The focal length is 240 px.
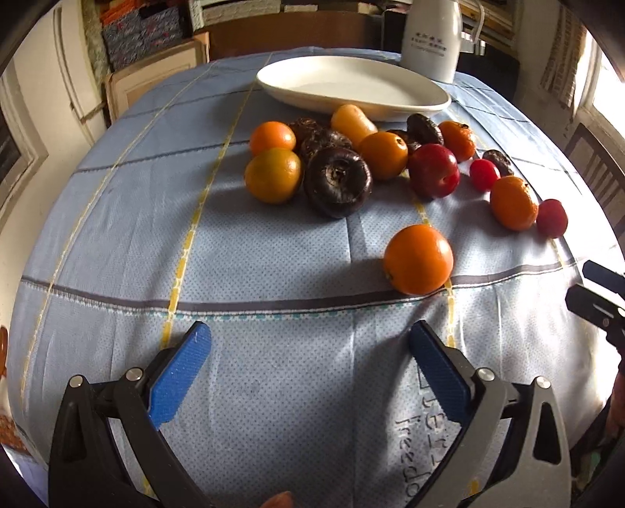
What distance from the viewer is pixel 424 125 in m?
0.169

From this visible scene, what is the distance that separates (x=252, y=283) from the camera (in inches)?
5.06

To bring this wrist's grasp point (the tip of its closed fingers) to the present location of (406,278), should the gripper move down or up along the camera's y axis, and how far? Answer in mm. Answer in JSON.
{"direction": "up", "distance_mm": 25}

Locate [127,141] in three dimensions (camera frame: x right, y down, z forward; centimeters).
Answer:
(-26.2, -16.7, 24.2)

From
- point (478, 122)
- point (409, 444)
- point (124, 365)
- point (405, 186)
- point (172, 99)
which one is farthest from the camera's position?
point (172, 99)

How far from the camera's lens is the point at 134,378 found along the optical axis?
0.060 m

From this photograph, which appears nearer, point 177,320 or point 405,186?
point 177,320

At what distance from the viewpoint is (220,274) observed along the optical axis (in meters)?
0.132

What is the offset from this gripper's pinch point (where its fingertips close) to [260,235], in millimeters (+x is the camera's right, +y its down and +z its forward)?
(-30, -48, 16)

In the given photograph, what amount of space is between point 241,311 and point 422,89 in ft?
1.246

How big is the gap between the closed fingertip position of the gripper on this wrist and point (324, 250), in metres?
0.041

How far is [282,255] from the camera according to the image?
138mm

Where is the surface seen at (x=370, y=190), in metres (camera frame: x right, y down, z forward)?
(0.038, -0.041, 0.142)

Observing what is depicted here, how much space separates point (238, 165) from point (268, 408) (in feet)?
0.591

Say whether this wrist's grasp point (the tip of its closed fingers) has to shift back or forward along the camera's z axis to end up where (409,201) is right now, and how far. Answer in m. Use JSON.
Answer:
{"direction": "forward", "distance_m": 0.031}

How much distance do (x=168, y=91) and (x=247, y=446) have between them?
0.584 meters

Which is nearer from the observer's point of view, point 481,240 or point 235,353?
point 235,353

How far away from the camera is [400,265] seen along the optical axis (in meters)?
0.107

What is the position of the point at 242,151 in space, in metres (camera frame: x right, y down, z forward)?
(-0.061, -0.096, 0.199)

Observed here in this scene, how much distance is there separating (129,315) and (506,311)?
236 millimetres

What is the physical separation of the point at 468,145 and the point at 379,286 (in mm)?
171

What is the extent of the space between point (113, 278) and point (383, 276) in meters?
0.181

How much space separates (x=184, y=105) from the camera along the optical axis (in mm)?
290

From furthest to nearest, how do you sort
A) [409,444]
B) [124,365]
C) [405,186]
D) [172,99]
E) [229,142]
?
[172,99] → [229,142] → [405,186] → [124,365] → [409,444]

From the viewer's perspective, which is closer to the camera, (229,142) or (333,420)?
(333,420)

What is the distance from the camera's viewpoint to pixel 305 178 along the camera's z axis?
0.469 ft

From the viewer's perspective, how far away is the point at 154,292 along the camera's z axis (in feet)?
0.407
